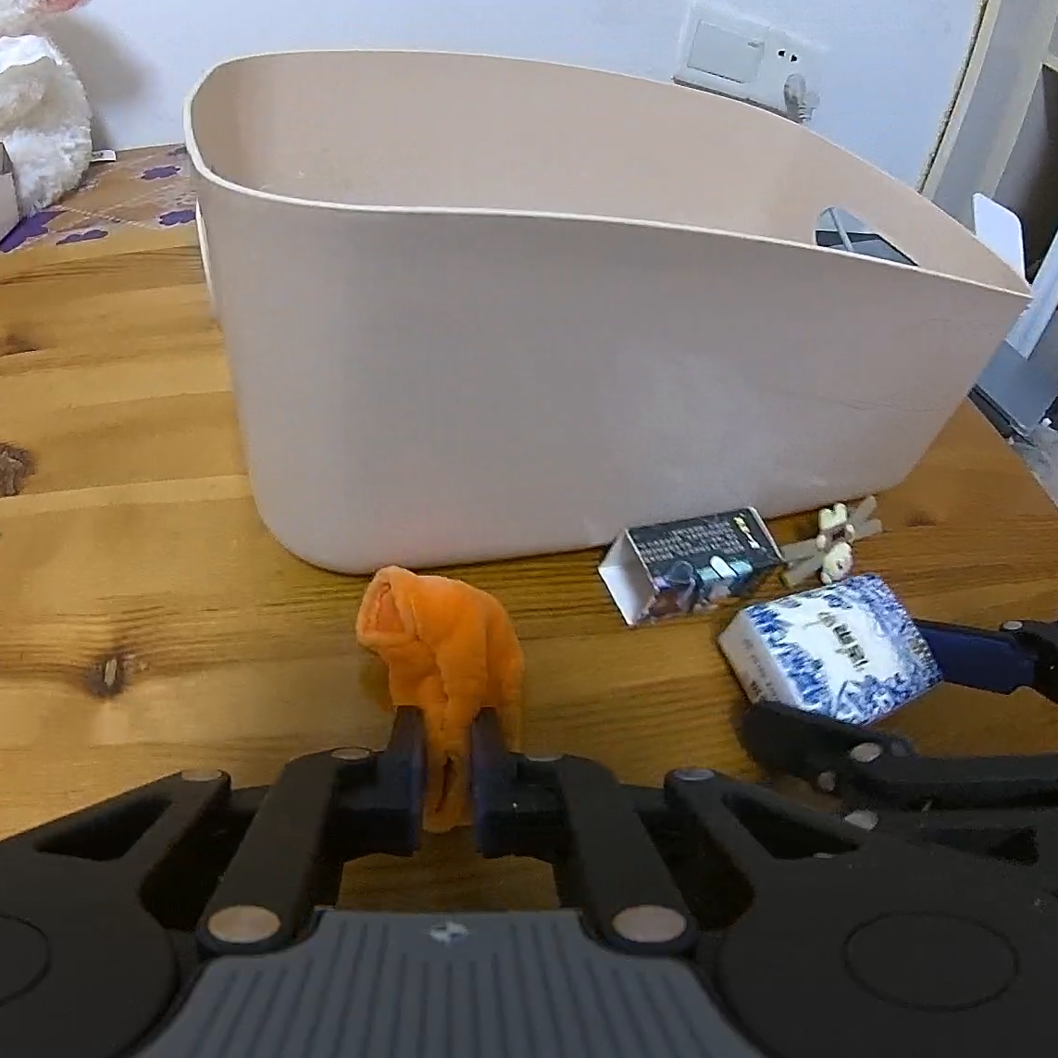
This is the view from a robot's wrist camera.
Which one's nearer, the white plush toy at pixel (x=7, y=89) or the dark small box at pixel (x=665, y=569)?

That's the dark small box.

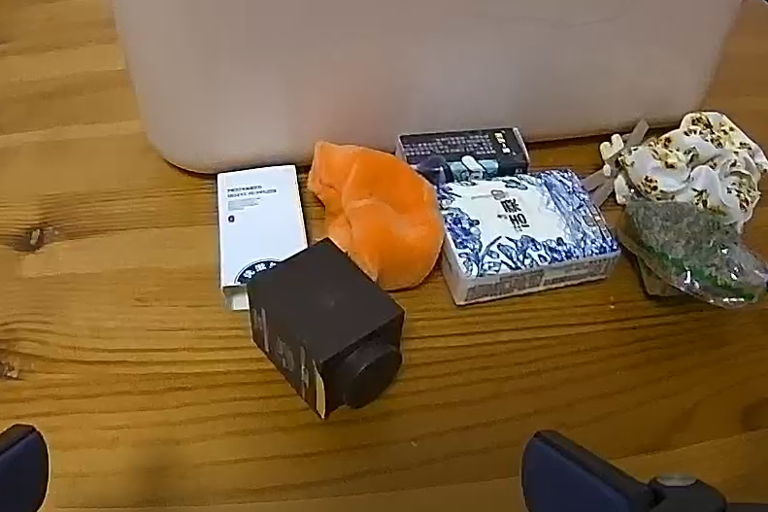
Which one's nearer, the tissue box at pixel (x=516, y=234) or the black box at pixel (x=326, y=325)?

That's the black box.

